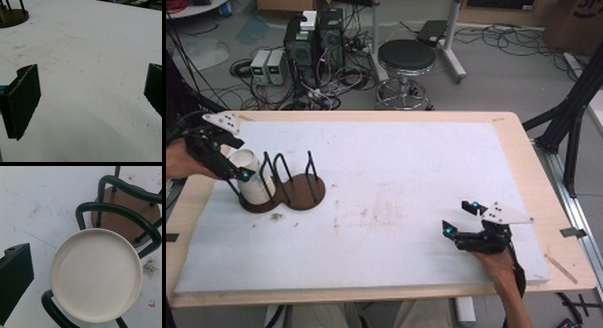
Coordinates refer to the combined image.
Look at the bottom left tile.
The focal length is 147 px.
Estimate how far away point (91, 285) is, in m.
0.090
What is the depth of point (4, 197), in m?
0.258
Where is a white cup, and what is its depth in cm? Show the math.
Location: (96, 275)
Endpoints: (63, 242), (129, 308)
Apparent size = √((129 − 63)² + (308 − 242)²) = 93 px
Actual size ≈ 5.5 cm
Distance = focal length × actual size ÷ apparent size = 147 × 5.5 ÷ 93 = 8.7 cm
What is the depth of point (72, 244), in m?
0.092
